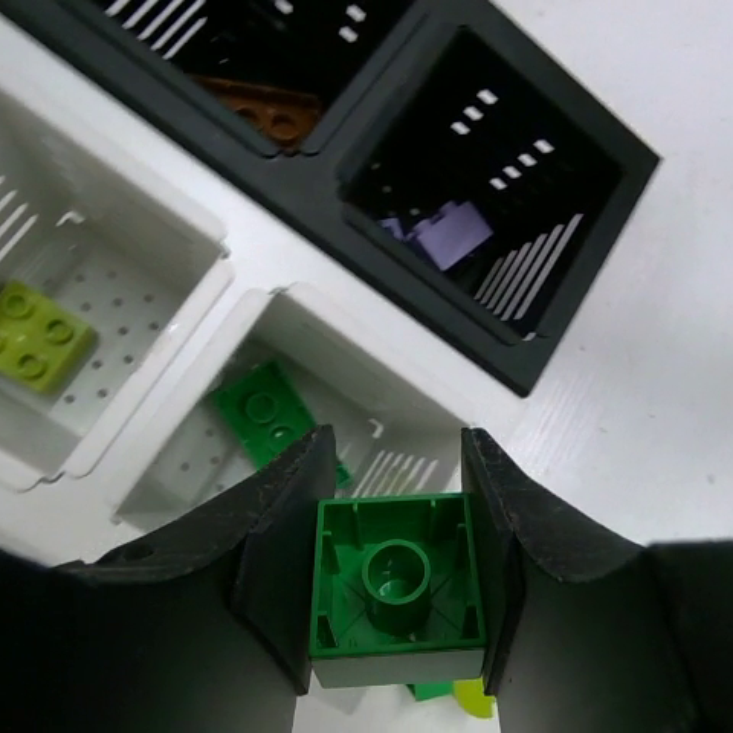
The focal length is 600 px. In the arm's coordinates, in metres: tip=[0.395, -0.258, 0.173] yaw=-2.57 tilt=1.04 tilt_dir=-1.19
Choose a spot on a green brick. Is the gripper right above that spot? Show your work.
Green brick: at (23, 336)
Going straight down, the gripper lands at: (371, 441)
Offset right in the image: about -0.115 m
Offset up in the image: about 0.039 m
Image right, in the arm's axes = (cos(yaw), sin(yaw)) = (cos(-2.57), sin(-2.57)) = (-0.841, -0.541)
Image up, in the arm's axes = (-sin(yaw), cos(yaw)) = (0.541, -0.841)
Move = offset right * image right + offset up * image up = -0.115 * (-0.841, -0.541) + 0.039 * (0.541, -0.841) = (0.118, 0.029) m
Target = tip + move = (0.395, -0.258) + (0.118, 0.029) = (0.513, -0.229) m
Distance to move = sqrt(0.118^2 + 0.029^2) = 0.122 m
Lined up (within 0.02 m)? 0.122 >= 0.02, so no
